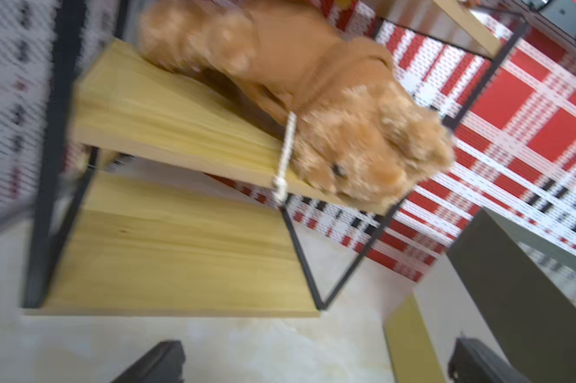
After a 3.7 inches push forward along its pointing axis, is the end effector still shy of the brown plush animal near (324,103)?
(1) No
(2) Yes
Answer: 2
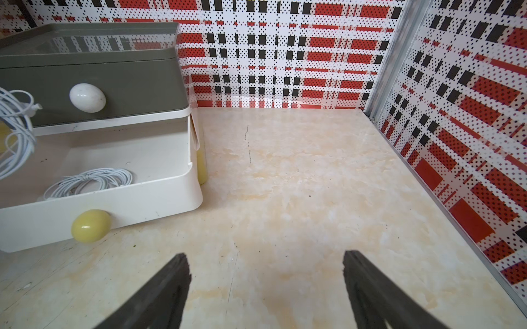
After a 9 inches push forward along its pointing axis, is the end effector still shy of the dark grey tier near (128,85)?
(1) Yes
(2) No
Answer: 2
